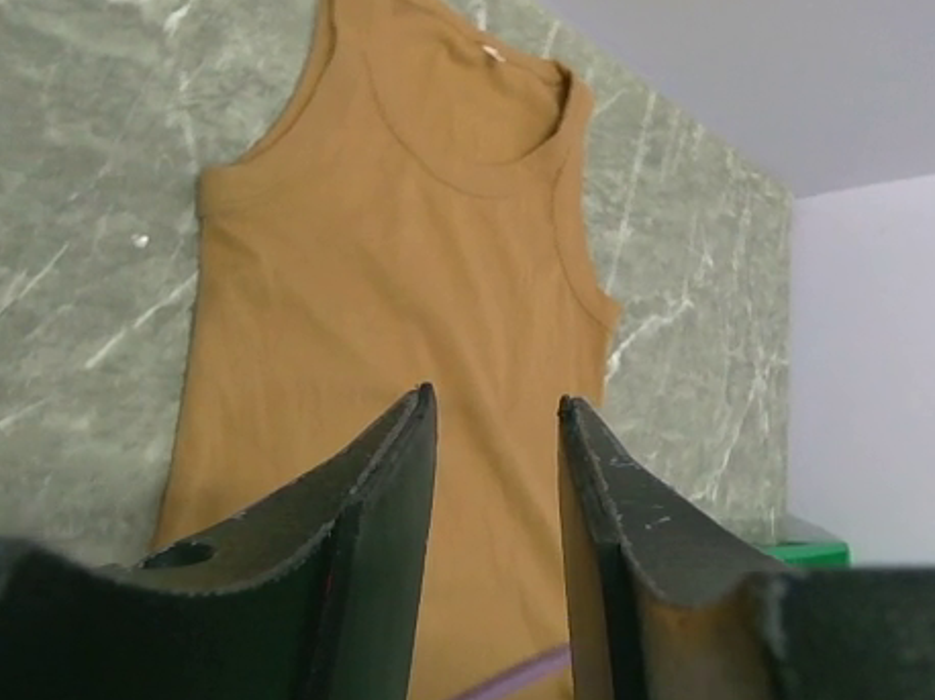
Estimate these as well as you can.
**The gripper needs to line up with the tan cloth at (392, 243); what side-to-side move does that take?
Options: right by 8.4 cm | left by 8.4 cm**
left by 8.4 cm

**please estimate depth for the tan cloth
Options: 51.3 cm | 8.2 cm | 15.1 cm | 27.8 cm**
51.3 cm

